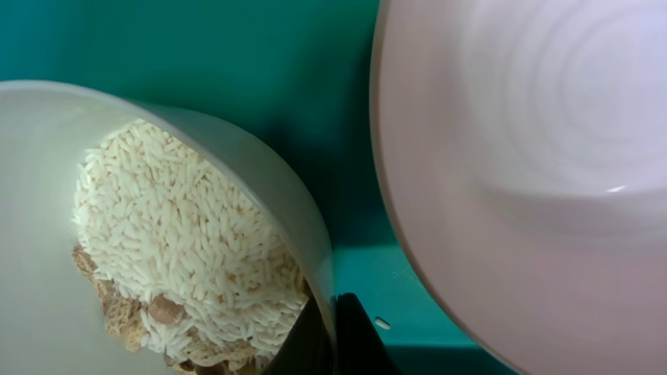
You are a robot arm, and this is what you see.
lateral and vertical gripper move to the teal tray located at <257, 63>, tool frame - 2 cm to the left, then 6 cm up
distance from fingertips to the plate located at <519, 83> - 8 cm
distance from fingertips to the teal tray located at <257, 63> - 7 cm
